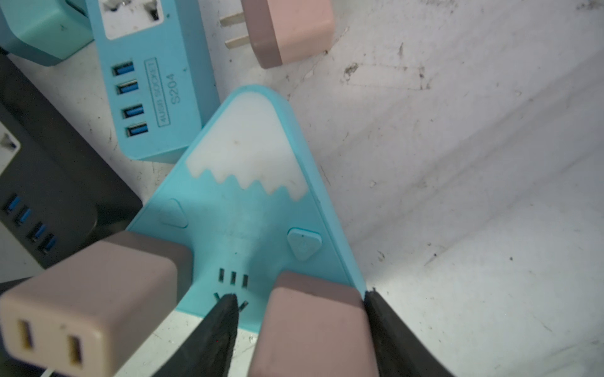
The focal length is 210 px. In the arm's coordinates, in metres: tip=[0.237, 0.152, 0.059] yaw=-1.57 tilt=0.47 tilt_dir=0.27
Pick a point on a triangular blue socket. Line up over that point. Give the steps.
Triangular blue socket: pixel (248, 208)
Where the gripper would land: (295, 303)
Error right in the picture: about -0.022 m
Error up in the picture: about 0.039 m
Picture right, in the arm's axes = (cos(yaw), sin(yaw)) = (cos(-1.57), sin(-1.57)) = (0.001, -1.000)
Picture up, in the arm's axes = (-sin(yaw), cos(yaw)) = (1.000, 0.001)
Move = error right * picture right + error up * picture up = -0.022 * (0.001, -1.000) + 0.039 * (1.000, 0.001) = (0.039, 0.022) m
Goal = tip + move = (0.237, 0.152) + (0.039, 0.022) = (0.276, 0.174) m
Distance to move = sqrt(0.039^2 + 0.022^2) = 0.045 m
Lined up before the move (within 0.02 m)? 0.045 >= 0.02, so no
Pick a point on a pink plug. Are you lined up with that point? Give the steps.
Pink plug: pixel (313, 326)
Where the gripper would land: (295, 303)
Error right in the picture: about 0.008 m
Error up in the picture: about 0.001 m
Picture right, in the arm's axes = (cos(yaw), sin(yaw)) = (cos(-1.57), sin(-1.57)) = (0.001, -1.000)
Picture up, in the arm's axes = (-sin(yaw), cos(yaw)) = (1.000, 0.001)
Move = error right * picture right + error up * picture up = 0.008 * (0.001, -1.000) + 0.001 * (1.000, 0.001) = (0.001, -0.008) m
Goal = tip + move = (0.237, 0.152) + (0.001, -0.008) = (0.238, 0.144) m
Distance to move = sqrt(0.001^2 + (-0.008)^2) = 0.008 m
Lined up (within 0.02 m)? 0.008 < 0.02, so yes
